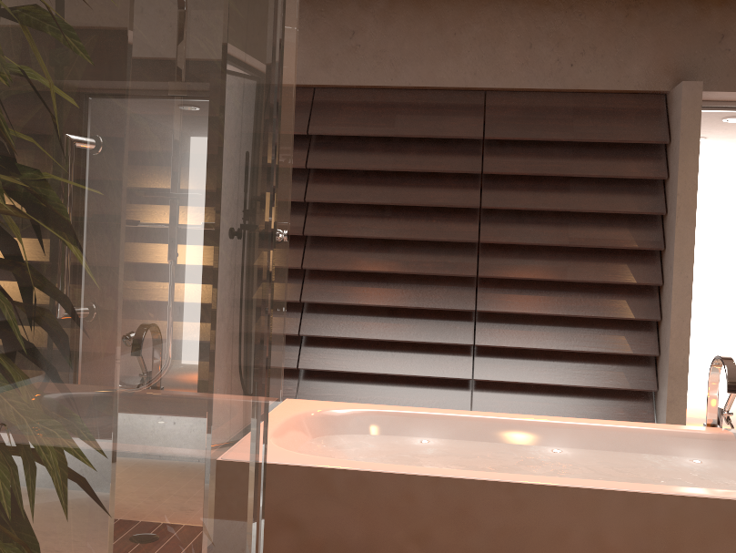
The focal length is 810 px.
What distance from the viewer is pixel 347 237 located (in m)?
4.61

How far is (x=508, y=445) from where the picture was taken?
9.20 ft

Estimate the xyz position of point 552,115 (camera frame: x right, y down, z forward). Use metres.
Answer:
(1.02, -0.89, 4.44)

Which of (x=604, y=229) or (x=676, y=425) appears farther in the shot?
(x=604, y=229)

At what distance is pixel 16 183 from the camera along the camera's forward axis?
0.24 metres

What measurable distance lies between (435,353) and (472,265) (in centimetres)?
53

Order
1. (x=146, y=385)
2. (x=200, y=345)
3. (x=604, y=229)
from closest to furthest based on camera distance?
(x=146, y=385), (x=200, y=345), (x=604, y=229)

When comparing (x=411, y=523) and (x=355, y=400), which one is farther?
(x=355, y=400)

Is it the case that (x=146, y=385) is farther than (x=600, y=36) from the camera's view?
No

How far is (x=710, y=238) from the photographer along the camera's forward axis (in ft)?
15.2

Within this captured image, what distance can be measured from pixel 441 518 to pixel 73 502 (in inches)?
74.4

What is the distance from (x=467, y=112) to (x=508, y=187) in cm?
48

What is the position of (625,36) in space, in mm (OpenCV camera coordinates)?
(1400, -1302, 4378)

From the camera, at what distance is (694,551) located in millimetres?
2000

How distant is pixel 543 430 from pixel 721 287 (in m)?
2.33

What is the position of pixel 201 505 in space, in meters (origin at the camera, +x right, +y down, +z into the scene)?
(-0.09, 0.12, 0.43)

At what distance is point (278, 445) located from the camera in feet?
8.07

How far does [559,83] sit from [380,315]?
162 cm

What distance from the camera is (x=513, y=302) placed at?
175 inches

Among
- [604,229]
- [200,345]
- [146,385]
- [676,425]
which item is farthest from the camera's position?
[604,229]

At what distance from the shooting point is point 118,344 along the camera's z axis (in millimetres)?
313

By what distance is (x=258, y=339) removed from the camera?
532mm

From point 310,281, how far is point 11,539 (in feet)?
14.3
